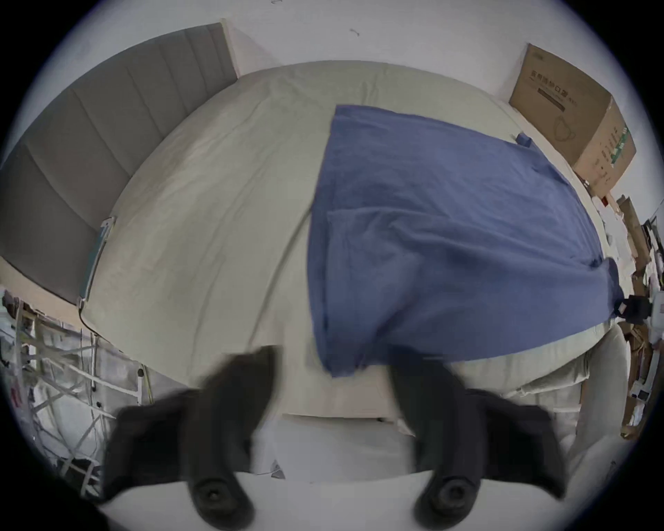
[request] When you look at this picture and think about how far things are from the camera, which would you say is nearer, the spot at (504,294) or the spot at (323,162)?
[reply] the spot at (504,294)
[request] i need the depth for the spot at (386,325)
[reply] roughly 139 mm
[request] Check whether the spot at (402,200) lies at a greater depth than the spot at (472,352).
[reply] yes
[request] How far back from the lens is the spot at (320,297)?
[reply] roughly 149 mm
[request] Distance, the spot at (393,290) to the spot at (472,352)?
[reply] roughly 88 mm
[request] In three-dimensional space, how far apart are the spot at (323,162) and the spot at (402,200)?
[reply] roughly 101 mm
